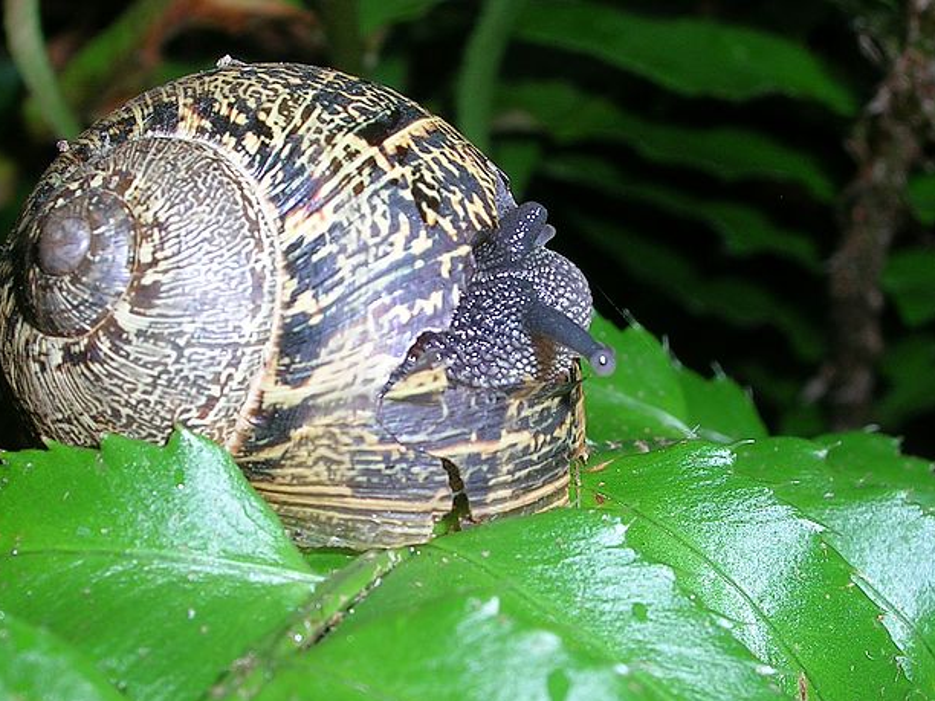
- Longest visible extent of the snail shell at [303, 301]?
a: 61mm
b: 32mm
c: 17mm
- b
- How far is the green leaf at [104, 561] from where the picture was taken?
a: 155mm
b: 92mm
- b
